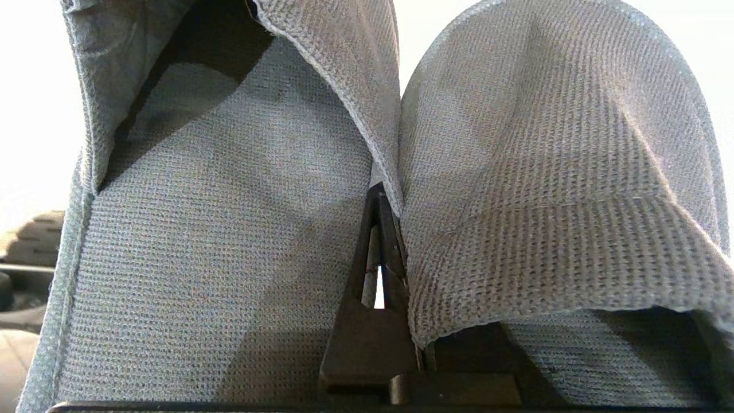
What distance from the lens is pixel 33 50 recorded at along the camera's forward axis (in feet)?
1.316

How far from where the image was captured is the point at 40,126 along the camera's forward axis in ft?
1.407

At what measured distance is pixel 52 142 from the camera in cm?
43.5

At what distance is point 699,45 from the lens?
15.46 inches

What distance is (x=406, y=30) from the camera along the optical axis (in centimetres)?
38.8

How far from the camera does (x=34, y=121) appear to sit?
42.7 centimetres

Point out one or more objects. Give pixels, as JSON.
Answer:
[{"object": "grey-blue fabric slippers", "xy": [550, 171]}]
